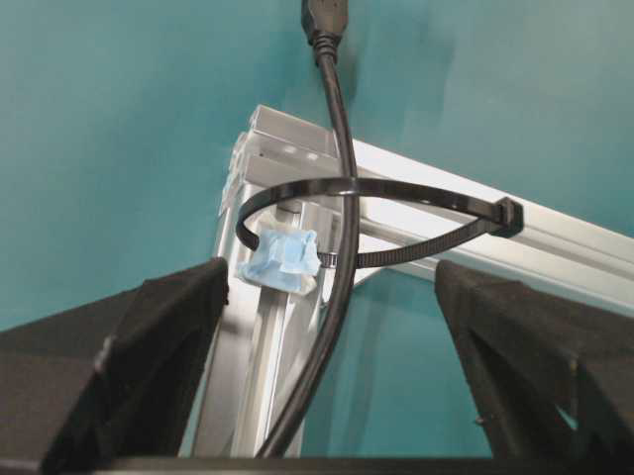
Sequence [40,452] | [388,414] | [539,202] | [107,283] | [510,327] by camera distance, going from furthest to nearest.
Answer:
[539,202] > [388,414] > [107,283] > [510,327] > [40,452]

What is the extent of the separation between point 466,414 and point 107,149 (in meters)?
0.14

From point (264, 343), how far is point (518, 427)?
7.7 cm

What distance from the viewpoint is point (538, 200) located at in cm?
25.3

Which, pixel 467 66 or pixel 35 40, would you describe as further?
pixel 467 66

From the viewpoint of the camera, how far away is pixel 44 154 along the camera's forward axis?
0.611 ft

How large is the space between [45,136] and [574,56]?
227 millimetres

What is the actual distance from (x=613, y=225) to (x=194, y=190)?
173 mm

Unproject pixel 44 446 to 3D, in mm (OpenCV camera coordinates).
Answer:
(-26, 19, 62)

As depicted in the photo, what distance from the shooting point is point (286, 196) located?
13.6 cm

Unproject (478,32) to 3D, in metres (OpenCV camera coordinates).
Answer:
(0.070, -0.090, 0.270)

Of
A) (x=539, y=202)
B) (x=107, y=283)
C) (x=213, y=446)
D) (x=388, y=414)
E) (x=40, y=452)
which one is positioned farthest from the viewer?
(x=539, y=202)

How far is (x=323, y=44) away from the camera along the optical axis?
208 millimetres

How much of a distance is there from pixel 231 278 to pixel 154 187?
4.6 cm

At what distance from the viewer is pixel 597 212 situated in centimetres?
26.3

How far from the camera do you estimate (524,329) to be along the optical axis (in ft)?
0.30

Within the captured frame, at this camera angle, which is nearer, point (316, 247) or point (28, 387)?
point (28, 387)

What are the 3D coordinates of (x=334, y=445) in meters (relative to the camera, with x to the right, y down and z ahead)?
(0.006, 0.060, 0.193)

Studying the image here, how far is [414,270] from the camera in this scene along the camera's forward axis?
0.22 m

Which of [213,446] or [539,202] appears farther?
[539,202]

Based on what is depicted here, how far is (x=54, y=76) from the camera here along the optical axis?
0.639 ft

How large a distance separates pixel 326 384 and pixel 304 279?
4.5cm

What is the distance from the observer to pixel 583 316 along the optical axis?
3.76 inches
